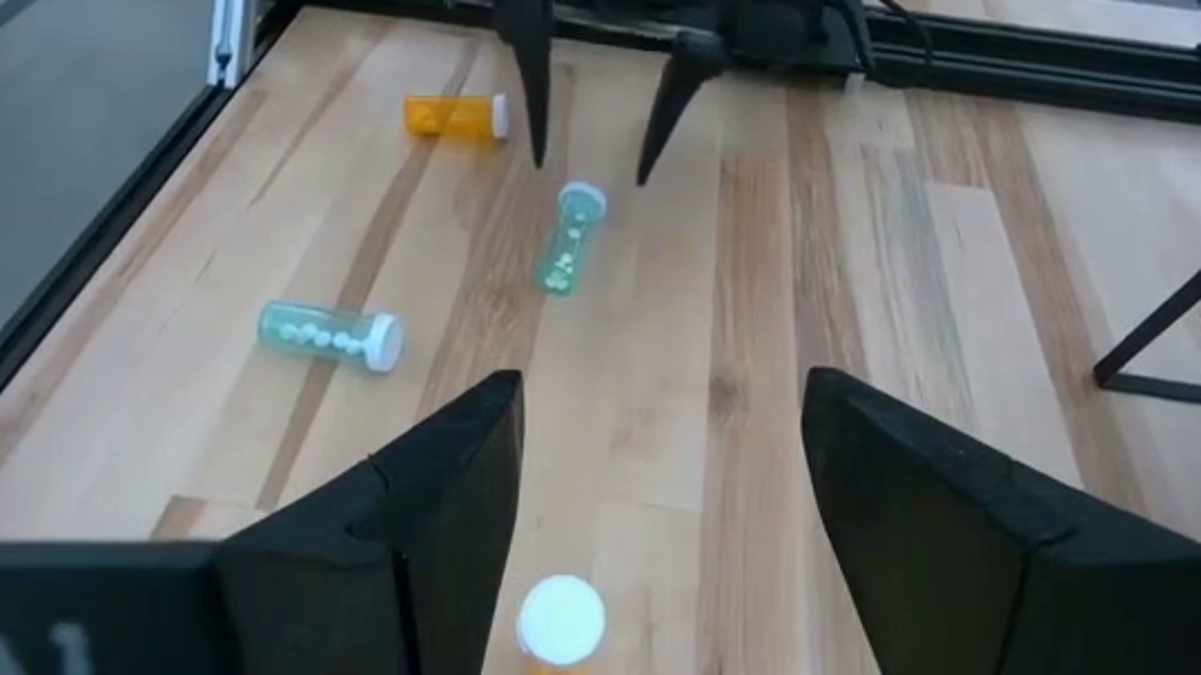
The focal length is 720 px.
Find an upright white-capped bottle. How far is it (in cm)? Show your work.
Position in the image: (562, 620)
Edge pixels: (518, 624), (604, 624)
Size in pixels = 604 − 518 = 86 px
Actual size ≈ 2.7 cm
Distance from the camera = focal length × actual size / size in pixels = 720 × 2.7 / 86 = 22.6 cm
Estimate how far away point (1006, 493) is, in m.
0.066
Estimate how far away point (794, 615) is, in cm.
28.4
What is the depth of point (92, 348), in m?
0.339
